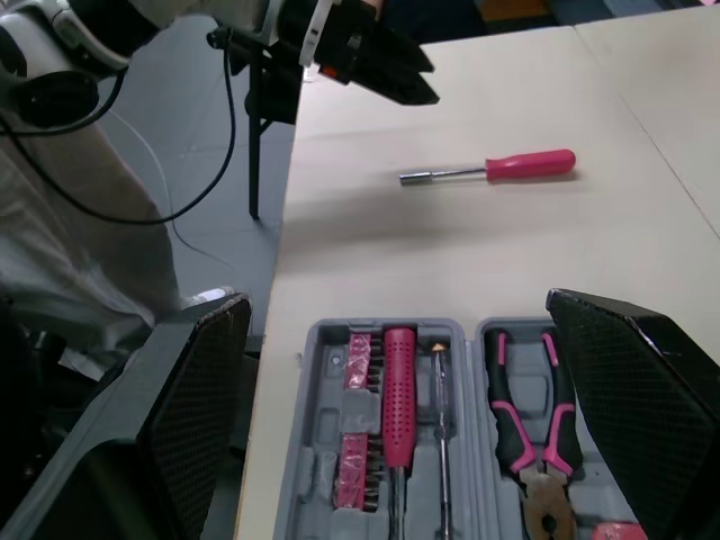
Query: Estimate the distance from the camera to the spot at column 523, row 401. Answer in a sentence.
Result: The estimated depth of the spot at column 523, row 401 from the camera is 295 millimeters.
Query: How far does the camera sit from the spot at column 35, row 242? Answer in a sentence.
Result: The spot at column 35, row 242 appears at a camera distance of 639 millimeters.
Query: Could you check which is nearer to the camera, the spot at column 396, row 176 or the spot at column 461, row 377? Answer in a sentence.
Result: From the camera's viewpoint, the closer of the spot at column 396, row 176 and the spot at column 461, row 377 is the spot at column 461, row 377.
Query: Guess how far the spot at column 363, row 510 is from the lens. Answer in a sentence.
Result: In camera coordinates, the spot at column 363, row 510 has a depth of 267 millimeters.
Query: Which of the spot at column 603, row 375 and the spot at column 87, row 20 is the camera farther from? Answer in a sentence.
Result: Of the two, the spot at column 603, row 375 and the spot at column 87, row 20, the farther is the spot at column 87, row 20.
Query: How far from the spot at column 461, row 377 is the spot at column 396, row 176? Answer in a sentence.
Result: The direct distance between the spot at column 396, row 176 and the spot at column 461, row 377 works out to 243 millimeters.
